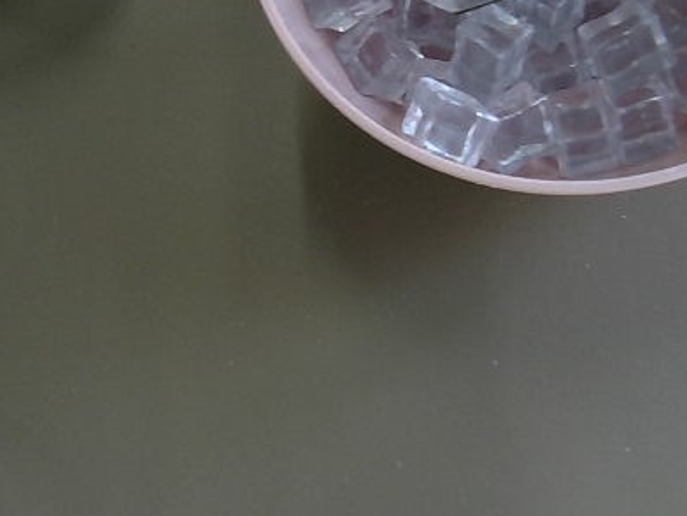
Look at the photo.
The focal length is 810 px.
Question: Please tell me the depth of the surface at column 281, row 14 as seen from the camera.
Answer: Along the camera's viewing axis, the surface at column 281, row 14 is 24.5 centimeters out.

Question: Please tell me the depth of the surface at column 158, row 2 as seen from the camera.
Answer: Along the camera's viewing axis, the surface at column 158, row 2 is 35.2 centimeters out.

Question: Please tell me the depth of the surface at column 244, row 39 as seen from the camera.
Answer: Along the camera's viewing axis, the surface at column 244, row 39 is 34.3 centimeters out.

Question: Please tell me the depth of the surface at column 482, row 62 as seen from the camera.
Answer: Along the camera's viewing axis, the surface at column 482, row 62 is 26.7 centimeters out.

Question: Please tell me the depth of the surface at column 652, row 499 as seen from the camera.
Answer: Along the camera's viewing axis, the surface at column 652, row 499 is 29.8 centimeters out.

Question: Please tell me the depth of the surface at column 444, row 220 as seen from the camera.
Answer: Along the camera's viewing axis, the surface at column 444, row 220 is 32.1 centimeters out.

